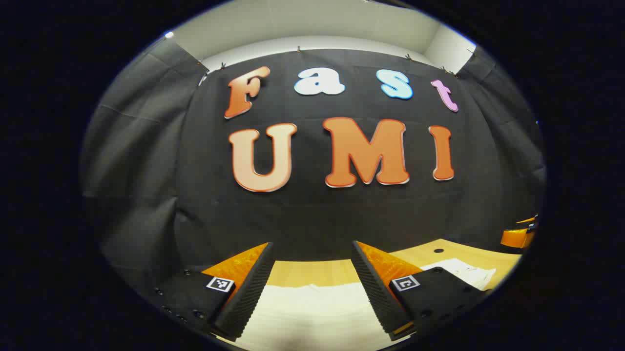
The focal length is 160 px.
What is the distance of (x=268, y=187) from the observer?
0.649m

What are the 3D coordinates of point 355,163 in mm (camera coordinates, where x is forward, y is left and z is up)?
(613, -175, 70)

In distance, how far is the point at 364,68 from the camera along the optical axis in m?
0.594

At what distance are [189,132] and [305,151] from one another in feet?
2.179

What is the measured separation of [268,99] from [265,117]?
0.120 metres

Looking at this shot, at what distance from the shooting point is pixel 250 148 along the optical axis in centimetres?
65.6

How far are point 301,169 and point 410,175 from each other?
1.566ft

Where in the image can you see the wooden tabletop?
(415, 256)

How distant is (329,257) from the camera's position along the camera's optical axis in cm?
64.6

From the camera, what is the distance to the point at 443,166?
1.758 feet

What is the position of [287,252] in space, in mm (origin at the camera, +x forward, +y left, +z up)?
(648, 115, -390)

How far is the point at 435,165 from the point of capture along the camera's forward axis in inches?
22.04

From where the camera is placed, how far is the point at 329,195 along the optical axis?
2.093ft

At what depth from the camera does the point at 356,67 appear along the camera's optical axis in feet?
1.971

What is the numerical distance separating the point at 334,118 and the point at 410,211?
0.585 meters
